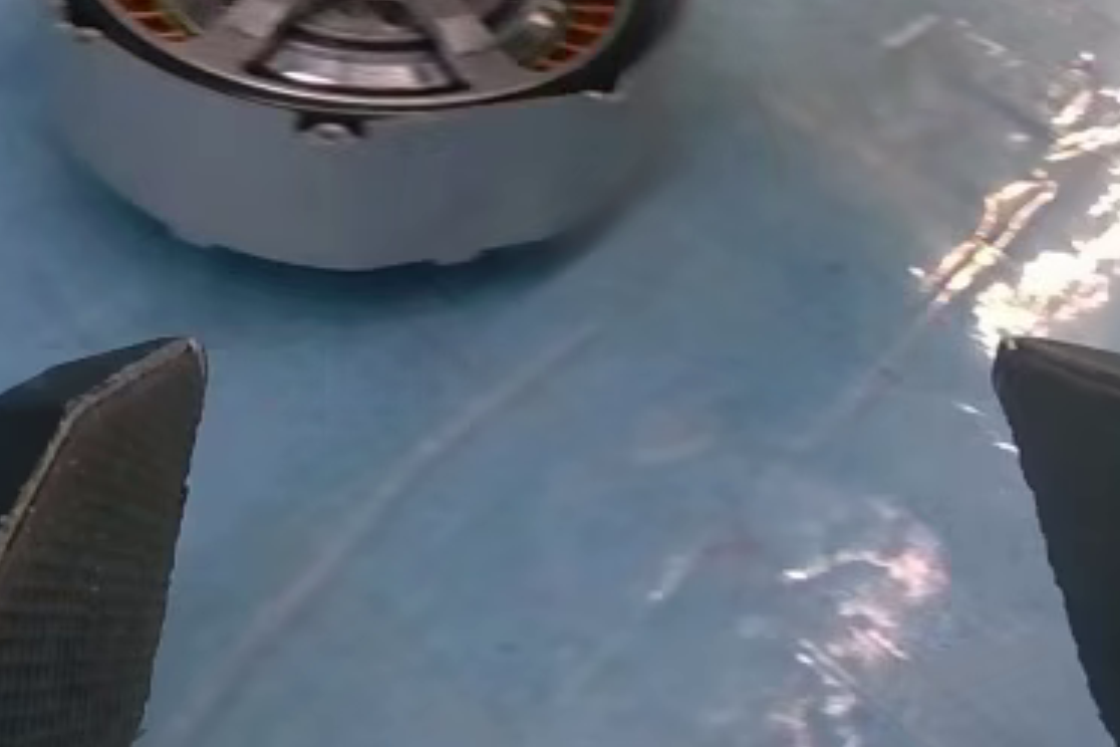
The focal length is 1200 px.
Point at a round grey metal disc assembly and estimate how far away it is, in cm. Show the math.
Location: (326, 61)
Edges: (53, 55), (664, 51)
Size in pixels = sqrt((664 - 53)^2 + (55 - 51)^2) = 611 px
Actual size: about 7.7 cm
Depth = focal length * actual size / size in pixels = 1200 * 7.7 / 611 = 15.1 cm
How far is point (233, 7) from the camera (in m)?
0.151
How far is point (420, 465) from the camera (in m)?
0.139
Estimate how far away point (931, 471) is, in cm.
15.1
